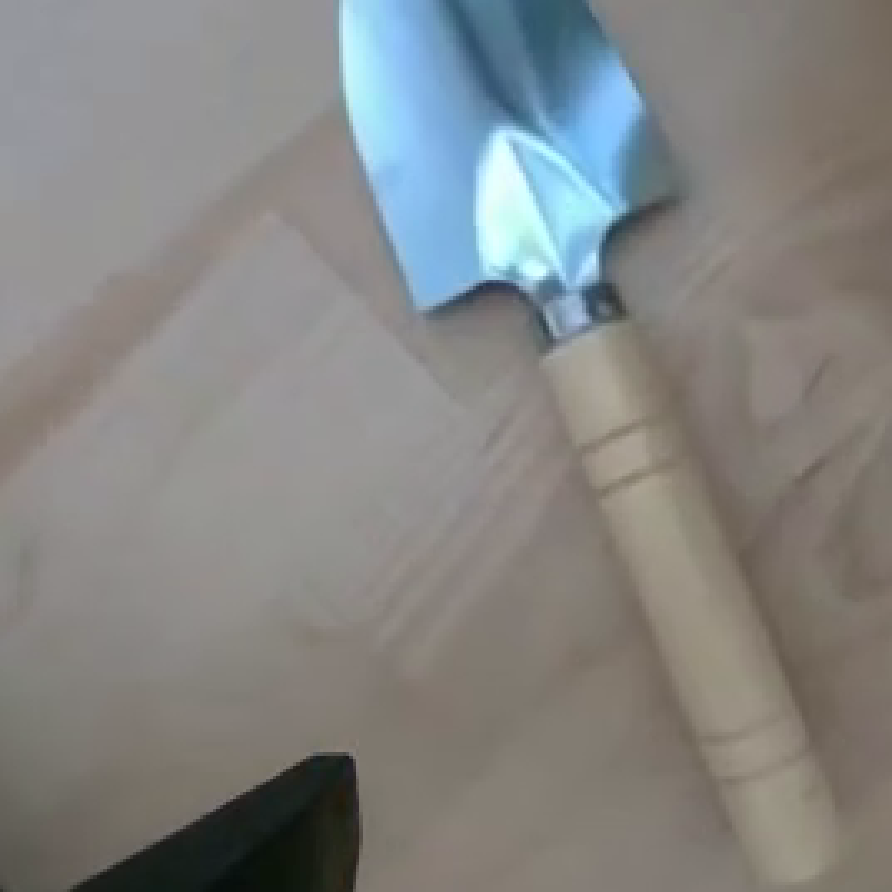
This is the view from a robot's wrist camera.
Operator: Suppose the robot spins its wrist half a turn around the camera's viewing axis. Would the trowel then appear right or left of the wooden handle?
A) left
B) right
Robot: B
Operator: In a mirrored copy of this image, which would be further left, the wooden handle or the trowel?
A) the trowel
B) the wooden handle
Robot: B
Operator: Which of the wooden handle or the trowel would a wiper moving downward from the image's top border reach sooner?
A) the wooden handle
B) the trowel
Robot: B
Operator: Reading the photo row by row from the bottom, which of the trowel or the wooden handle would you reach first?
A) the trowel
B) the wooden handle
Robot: B
